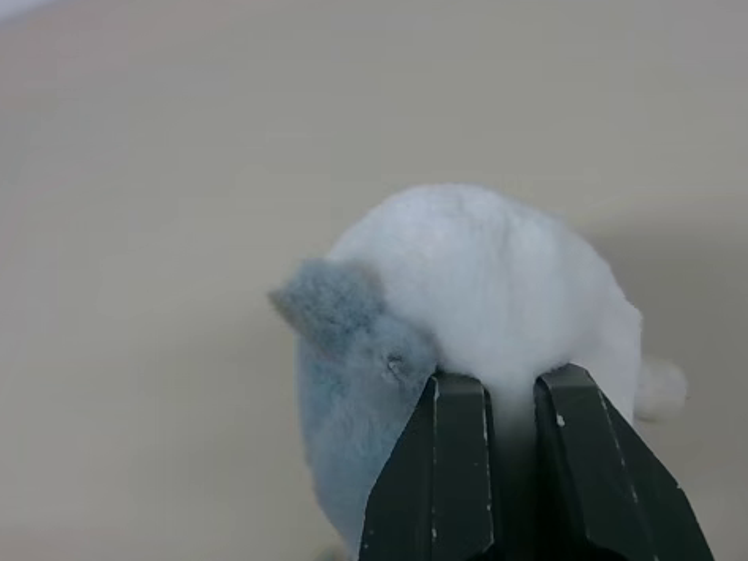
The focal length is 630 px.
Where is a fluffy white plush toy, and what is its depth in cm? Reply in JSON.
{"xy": [460, 280], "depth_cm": 9.4}
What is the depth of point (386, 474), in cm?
7.0
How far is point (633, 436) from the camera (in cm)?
7.4
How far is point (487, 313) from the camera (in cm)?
9.2
